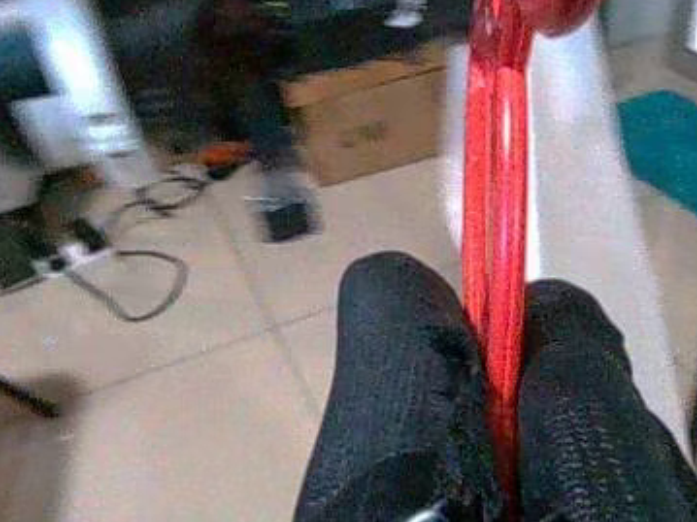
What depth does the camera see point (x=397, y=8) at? Around 18.1cm.
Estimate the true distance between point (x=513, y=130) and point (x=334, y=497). roughly 4.3cm
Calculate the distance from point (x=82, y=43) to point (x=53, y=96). 1.7cm
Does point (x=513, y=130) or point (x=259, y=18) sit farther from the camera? Point (x=259, y=18) is more distant.
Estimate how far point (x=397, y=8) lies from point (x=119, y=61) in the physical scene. Close to 6.4cm.
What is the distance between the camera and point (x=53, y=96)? Roughly 18.1cm.
